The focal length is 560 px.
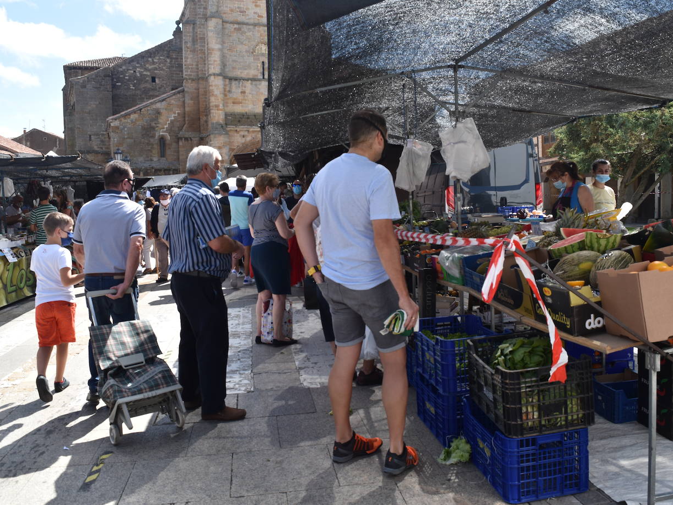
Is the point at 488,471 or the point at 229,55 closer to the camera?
the point at 488,471

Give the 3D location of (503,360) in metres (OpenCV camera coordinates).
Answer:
(0.90, 0.58, 2.98)

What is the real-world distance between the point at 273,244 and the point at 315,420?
222 cm

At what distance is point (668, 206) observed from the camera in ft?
86.0

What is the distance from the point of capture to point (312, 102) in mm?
6879

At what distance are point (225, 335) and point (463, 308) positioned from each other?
2.11 metres

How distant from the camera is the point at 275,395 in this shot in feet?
14.9

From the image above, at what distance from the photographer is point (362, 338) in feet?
10.6

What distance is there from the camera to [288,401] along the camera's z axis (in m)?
4.39

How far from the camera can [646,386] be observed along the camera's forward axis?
348cm

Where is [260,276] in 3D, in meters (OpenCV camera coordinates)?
(-0.80, 0.25, 5.91)

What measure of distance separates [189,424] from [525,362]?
240 centimetres

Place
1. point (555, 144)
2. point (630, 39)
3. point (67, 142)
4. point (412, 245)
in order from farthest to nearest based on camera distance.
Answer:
1. point (67, 142)
2. point (555, 144)
3. point (412, 245)
4. point (630, 39)

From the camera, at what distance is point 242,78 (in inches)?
1421

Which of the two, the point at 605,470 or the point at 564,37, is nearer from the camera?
the point at 605,470

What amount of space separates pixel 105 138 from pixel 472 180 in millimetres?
40571

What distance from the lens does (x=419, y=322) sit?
14.1ft

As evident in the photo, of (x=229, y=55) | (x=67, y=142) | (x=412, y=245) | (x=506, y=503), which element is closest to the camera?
(x=506, y=503)

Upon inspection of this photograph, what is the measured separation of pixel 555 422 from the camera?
2794mm

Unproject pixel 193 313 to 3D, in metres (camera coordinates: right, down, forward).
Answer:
(-1.01, 0.43, 3.91)

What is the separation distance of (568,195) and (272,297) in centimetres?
345

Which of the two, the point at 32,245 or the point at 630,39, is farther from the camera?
the point at 32,245

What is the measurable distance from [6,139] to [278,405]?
58.9 meters
